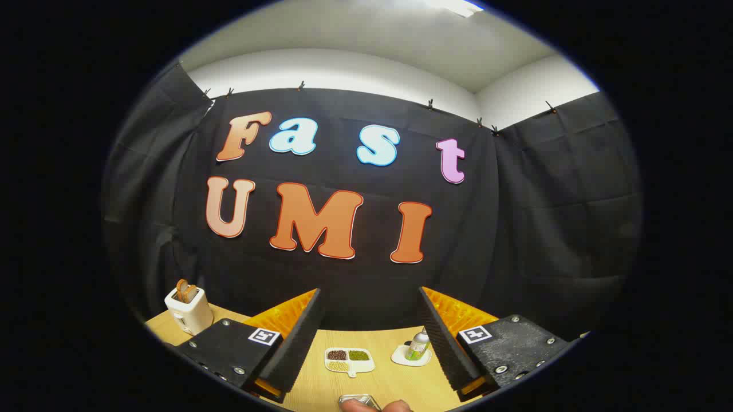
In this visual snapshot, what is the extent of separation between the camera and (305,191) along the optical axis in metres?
0.724

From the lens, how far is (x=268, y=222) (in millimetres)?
690

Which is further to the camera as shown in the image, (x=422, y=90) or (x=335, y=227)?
(x=422, y=90)

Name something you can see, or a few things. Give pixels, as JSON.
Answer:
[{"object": "wooden table", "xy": [395, 383]}]

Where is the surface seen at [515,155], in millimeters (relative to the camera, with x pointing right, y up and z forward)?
(832, 385, 795)

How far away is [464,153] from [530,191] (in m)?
0.444

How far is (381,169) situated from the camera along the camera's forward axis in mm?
791

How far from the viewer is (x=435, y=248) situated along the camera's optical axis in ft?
2.765

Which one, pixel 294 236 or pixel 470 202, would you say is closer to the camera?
pixel 294 236

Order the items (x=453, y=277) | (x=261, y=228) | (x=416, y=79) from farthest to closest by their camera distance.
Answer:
(x=416, y=79)
(x=453, y=277)
(x=261, y=228)

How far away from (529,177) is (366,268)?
99.9cm

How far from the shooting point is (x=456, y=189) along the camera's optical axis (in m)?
0.866

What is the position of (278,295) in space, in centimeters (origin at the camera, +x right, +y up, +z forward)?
(-41.0, -41.4, 67.7)

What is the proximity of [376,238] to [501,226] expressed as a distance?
712mm

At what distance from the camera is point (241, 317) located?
528 millimetres

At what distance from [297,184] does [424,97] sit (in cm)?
134.1

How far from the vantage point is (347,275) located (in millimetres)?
749

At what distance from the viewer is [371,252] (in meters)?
0.775
